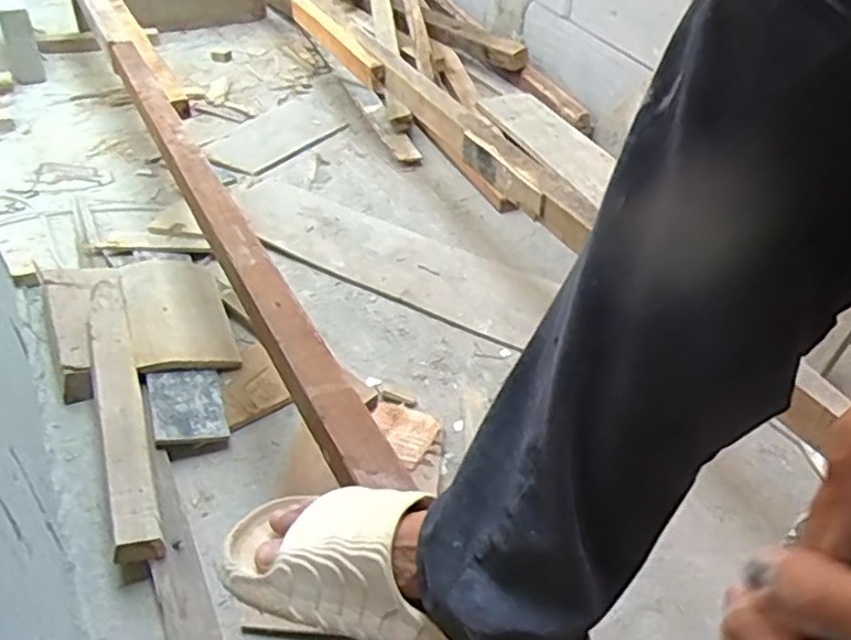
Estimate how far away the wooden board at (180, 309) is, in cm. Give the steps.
Endpoints: (120, 268), (239, 365)
Actual span ≈ 26.1 cm
Span in pixels = √((239 − 120)² + (365 − 268)²) = 154 px
Focal length ≈ 730 px
Distance = focal length × actual span / span in pixels = 730 × 26.1 / 154 = 123.7 cm
